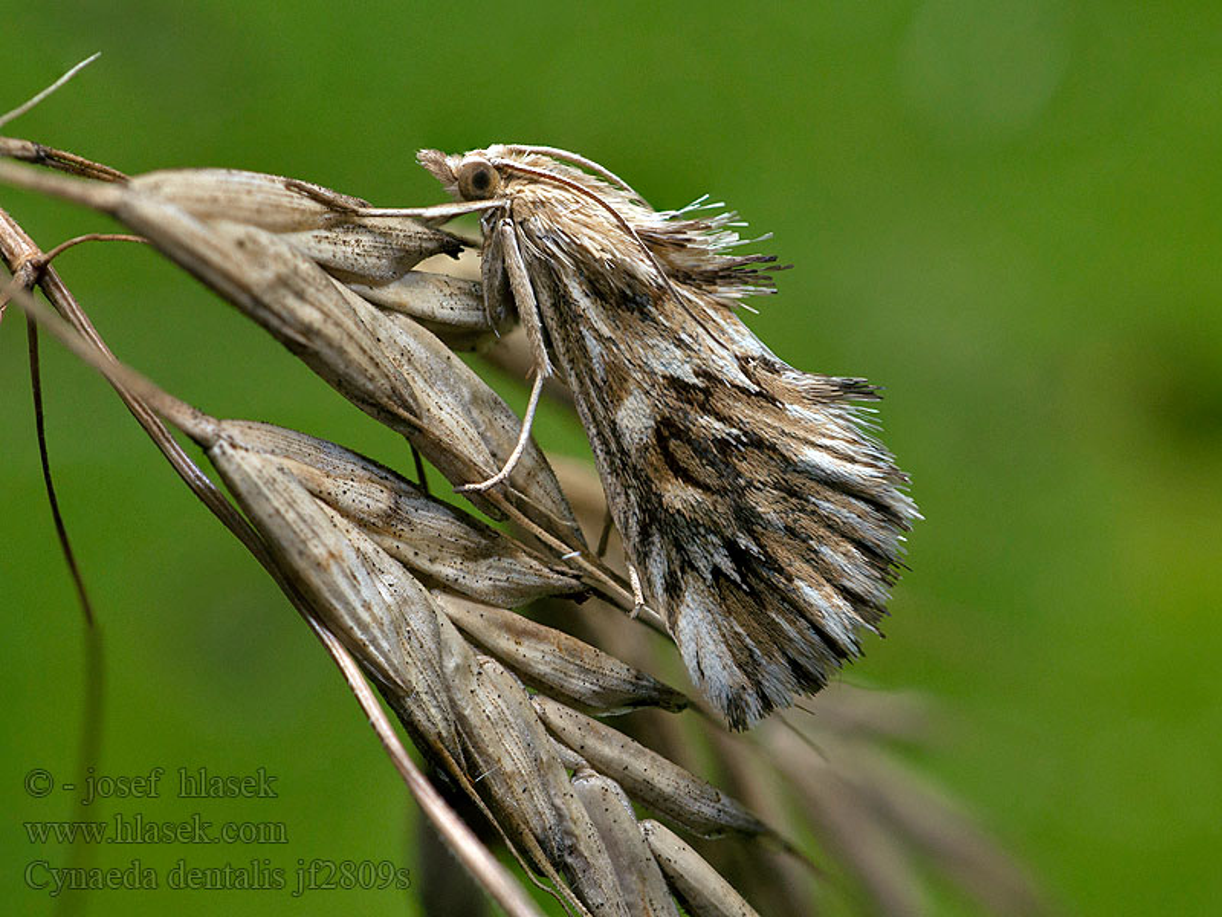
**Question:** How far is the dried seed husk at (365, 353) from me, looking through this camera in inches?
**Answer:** 1.1 in.

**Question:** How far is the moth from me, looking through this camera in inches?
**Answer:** 1.1 in.

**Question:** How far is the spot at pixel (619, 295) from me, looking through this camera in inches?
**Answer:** 1.1 in.

